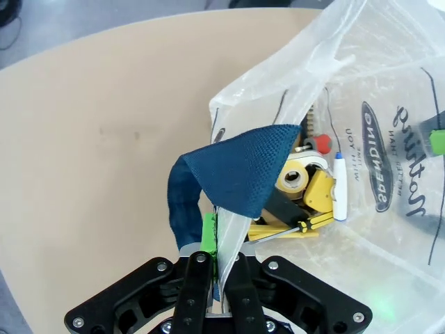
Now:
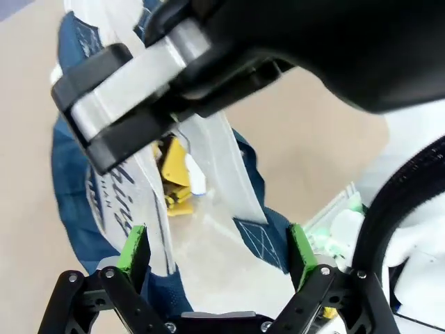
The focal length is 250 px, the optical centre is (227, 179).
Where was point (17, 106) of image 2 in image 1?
[185, 89]
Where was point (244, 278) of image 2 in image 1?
hidden
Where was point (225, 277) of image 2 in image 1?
hidden
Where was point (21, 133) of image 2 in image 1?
[184, 115]
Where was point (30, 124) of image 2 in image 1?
[195, 111]
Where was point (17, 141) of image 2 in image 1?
[177, 121]
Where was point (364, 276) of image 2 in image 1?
on the gripper
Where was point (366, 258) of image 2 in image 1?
on the gripper
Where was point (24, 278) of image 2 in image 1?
[127, 249]
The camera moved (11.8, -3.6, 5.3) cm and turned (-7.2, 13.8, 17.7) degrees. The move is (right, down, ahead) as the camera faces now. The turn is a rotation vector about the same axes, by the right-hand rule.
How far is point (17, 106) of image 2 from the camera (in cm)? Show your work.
Match in image 1: (185, 89)
Lens distortion: too large to triangulate
Estimated depth ≈ 26.7 cm
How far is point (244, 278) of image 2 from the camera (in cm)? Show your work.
Match in image 1: hidden, so can't triangulate
Estimated depth ≈ 45.6 cm
